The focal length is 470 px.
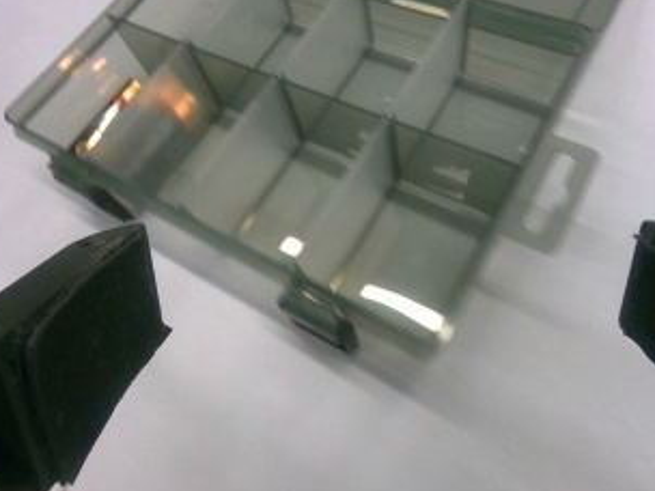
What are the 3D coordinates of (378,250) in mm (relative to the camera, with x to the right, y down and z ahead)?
(21, 2, 187)

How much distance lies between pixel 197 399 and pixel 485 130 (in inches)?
6.36

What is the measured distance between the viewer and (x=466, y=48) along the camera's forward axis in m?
0.20

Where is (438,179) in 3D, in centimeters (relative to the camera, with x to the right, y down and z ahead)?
(4.3, -2.6, 18.0)

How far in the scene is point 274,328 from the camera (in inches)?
7.19

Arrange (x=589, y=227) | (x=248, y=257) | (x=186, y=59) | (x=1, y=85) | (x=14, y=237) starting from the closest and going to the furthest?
1. (x=248, y=257)
2. (x=589, y=227)
3. (x=186, y=59)
4. (x=14, y=237)
5. (x=1, y=85)

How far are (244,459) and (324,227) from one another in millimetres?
87

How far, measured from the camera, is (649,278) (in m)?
0.08

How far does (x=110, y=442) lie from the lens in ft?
0.58

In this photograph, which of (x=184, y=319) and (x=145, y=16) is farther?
(x=145, y=16)

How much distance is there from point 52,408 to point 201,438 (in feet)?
0.39

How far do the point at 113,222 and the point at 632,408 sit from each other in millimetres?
219

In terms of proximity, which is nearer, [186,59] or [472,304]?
[472,304]

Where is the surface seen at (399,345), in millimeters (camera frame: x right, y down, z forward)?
(26, 35, 163)

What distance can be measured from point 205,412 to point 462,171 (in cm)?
12.8

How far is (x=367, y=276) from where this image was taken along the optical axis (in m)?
0.18

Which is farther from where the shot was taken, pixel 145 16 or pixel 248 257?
pixel 145 16

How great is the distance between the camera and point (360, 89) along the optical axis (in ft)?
0.73

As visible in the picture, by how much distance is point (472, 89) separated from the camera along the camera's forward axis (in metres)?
0.21

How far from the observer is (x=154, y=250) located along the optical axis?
0.679 feet

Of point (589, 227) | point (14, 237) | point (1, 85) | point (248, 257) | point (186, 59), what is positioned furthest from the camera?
point (1, 85)

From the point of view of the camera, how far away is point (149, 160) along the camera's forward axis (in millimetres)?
206

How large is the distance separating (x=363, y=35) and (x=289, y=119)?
6.1cm
